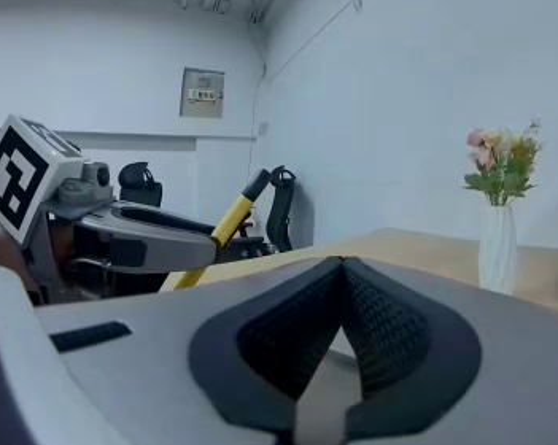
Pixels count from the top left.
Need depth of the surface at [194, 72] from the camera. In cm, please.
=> 235.7 cm.
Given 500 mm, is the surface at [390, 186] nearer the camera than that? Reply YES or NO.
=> NO.
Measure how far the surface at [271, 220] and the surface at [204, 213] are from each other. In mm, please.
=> 956 mm.
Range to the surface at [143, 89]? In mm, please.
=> 2232 mm.
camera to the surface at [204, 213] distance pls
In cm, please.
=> 271.1 cm.
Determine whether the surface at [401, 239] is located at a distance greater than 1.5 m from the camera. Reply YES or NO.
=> NO.
